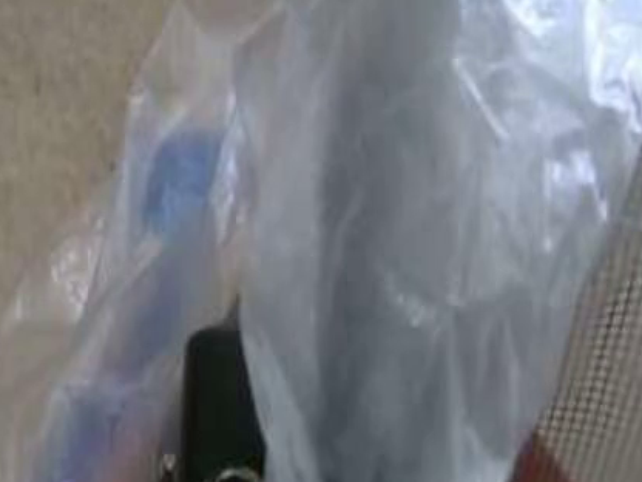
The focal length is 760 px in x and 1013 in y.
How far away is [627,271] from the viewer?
20.6cm

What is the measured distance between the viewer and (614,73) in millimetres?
100

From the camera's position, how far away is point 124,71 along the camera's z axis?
733mm

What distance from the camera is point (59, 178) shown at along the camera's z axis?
2.069 feet

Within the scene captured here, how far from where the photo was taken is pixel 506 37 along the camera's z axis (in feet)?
0.32

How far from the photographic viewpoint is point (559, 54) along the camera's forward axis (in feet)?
0.32

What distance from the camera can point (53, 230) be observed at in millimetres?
604

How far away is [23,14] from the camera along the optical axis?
697 millimetres

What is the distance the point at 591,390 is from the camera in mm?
219
